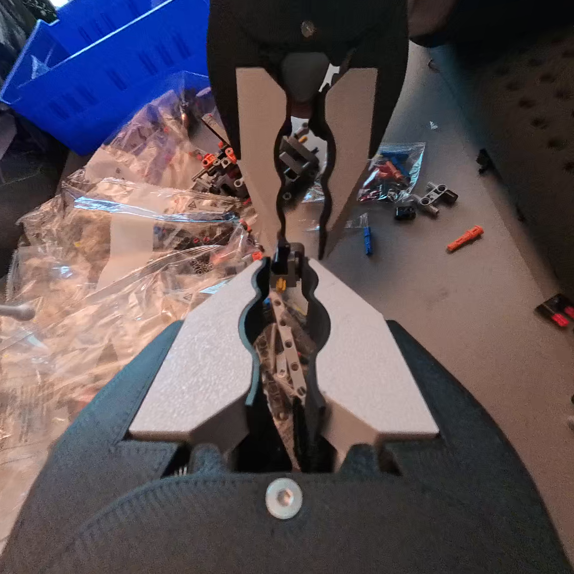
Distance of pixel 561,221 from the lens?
Roughly 6.9 in.
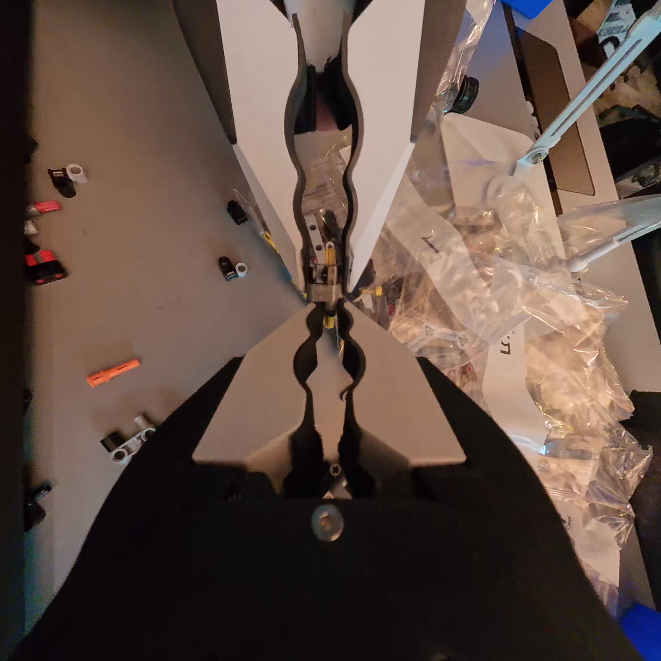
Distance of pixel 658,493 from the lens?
Roughly 11.6 in.
